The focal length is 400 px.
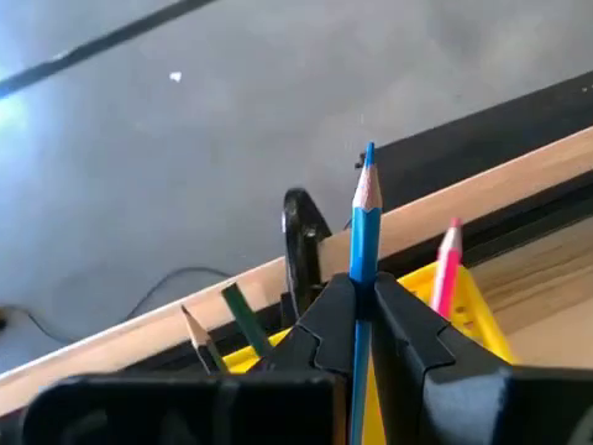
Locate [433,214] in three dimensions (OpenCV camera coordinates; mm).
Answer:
(72, -4, 207)

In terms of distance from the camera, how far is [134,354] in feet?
0.748

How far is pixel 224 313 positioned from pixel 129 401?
7.49 inches

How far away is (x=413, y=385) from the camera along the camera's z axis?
62 mm

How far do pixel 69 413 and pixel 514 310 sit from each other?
214 mm

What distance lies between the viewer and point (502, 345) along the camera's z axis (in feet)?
0.521

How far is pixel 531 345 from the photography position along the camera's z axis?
19.4 centimetres

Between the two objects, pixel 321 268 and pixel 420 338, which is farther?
pixel 321 268

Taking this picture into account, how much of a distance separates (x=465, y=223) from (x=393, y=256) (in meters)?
0.041

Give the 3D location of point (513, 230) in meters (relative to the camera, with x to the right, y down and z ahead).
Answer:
(0.115, 0.004, 0.204)

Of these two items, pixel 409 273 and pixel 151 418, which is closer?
pixel 151 418

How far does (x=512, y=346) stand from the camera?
195 mm

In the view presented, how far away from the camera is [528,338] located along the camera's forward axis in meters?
0.195

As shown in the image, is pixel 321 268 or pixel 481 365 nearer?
pixel 481 365

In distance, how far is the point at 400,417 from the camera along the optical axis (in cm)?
6.8

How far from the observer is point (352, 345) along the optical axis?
6.7 centimetres

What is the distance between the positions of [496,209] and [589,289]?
62mm
